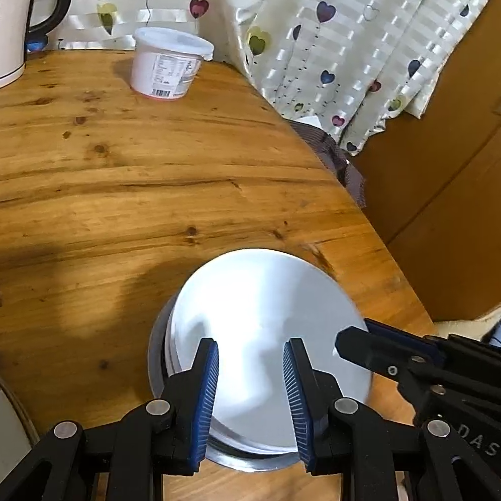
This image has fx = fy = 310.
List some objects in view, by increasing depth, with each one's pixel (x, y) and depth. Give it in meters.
- gray plate: [219, 453], 0.135 m
- white plastic tub: [166, 61], 0.324 m
- dark brown cloth: [334, 158], 0.819 m

